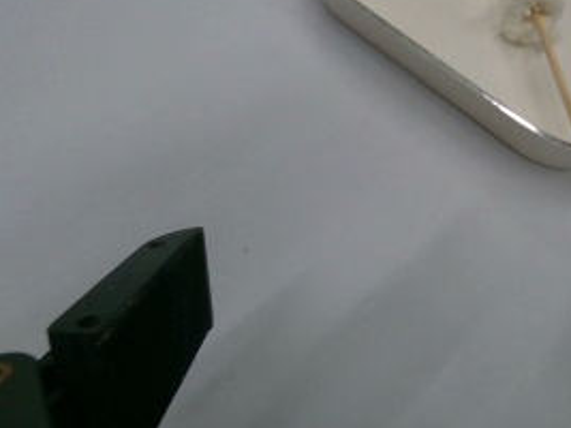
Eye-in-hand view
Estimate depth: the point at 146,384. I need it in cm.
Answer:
about 7.4 cm
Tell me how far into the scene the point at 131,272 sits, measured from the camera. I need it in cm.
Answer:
about 7.9 cm
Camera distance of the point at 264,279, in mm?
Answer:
about 135 mm
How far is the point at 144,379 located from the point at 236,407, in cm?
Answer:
about 5.0 cm
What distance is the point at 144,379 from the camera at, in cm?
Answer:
about 7.4 cm
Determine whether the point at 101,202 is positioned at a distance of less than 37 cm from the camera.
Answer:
yes
